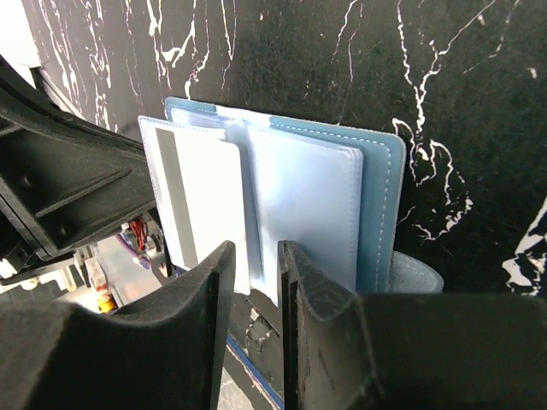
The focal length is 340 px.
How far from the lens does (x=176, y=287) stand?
8.9 cm

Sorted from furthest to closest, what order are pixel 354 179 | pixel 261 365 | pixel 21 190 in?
pixel 261 365, pixel 21 190, pixel 354 179

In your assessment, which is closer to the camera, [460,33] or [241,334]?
[460,33]

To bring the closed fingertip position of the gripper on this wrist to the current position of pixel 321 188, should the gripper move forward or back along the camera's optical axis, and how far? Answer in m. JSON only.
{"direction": "back", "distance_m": 0.029}

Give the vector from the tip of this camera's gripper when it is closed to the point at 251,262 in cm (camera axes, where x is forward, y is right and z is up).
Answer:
(2.3, -0.3, -1.1)

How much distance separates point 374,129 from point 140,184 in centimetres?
12.8

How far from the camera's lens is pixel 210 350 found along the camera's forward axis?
81 mm

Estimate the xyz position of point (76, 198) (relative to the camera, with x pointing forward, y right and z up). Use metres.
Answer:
(0.166, -0.098, 0.005)

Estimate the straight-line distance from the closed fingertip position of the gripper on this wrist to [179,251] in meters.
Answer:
0.06

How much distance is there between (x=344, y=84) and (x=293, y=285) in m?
0.07

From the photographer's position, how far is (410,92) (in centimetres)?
9.4

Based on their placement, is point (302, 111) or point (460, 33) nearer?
point (460, 33)

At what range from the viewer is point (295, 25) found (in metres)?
0.12

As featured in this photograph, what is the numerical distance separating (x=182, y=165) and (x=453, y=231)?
11.8cm

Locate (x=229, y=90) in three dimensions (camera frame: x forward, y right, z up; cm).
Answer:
(15.7, -2.1, 5.5)

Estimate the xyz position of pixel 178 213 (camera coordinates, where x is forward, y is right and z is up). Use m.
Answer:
(0.175, -0.050, -0.003)

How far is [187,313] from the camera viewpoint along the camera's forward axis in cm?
6.7

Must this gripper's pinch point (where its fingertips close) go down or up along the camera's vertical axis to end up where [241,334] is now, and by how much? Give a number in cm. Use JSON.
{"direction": "down", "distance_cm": 8.1}

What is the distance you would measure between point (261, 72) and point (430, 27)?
0.07 metres

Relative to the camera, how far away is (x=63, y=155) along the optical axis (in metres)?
0.16

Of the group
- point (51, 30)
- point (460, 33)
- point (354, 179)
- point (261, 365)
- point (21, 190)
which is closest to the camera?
point (460, 33)

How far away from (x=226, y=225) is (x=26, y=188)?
9.6 cm

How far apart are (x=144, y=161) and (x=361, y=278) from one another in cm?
12.4

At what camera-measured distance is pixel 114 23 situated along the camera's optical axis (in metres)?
0.23

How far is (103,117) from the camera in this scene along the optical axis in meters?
0.33

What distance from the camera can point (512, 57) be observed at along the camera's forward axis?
0.07 meters
